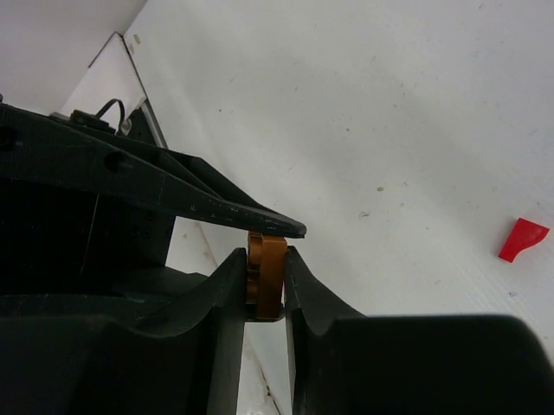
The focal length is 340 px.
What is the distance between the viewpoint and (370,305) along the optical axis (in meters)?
0.303

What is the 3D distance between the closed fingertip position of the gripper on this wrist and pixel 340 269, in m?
0.189

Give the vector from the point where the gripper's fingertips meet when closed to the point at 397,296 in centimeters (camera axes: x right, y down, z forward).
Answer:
(10.7, 5.5, 14.2)

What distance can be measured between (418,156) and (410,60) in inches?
3.58

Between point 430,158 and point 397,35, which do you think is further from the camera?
point 397,35

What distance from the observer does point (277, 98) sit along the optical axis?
0.393 meters

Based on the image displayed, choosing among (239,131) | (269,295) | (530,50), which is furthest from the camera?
(239,131)

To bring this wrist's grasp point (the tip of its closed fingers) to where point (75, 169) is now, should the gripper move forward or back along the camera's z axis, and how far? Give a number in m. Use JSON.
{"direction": "back", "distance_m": 0.032}

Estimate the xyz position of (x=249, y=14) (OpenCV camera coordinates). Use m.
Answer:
(-0.038, -0.253, 0.437)

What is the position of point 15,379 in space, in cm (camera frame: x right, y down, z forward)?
(-2.4, 1.5, 3.0)

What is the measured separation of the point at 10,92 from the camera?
2.045ft

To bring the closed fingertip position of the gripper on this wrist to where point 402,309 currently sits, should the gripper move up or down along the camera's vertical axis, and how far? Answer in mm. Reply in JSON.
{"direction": "down", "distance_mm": 65}

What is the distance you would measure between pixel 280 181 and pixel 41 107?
1.918 feet

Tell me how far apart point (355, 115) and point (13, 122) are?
0.287 m

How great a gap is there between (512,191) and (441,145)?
0.065 m

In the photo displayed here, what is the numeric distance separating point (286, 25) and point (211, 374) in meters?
0.420

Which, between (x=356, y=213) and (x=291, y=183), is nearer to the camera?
(x=356, y=213)

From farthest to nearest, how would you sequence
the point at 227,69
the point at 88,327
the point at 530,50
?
the point at 227,69, the point at 530,50, the point at 88,327

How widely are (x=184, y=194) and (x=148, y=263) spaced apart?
66 mm

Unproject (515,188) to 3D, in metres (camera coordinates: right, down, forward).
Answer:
(0.178, -0.017, 0.254)

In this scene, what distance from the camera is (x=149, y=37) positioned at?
1.847ft

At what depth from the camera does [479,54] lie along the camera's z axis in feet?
0.918

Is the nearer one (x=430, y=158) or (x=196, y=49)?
(x=430, y=158)

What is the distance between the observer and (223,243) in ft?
1.344

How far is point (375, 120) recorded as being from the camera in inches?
12.72

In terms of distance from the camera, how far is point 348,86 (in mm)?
344

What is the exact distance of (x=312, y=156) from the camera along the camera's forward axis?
0.358 m
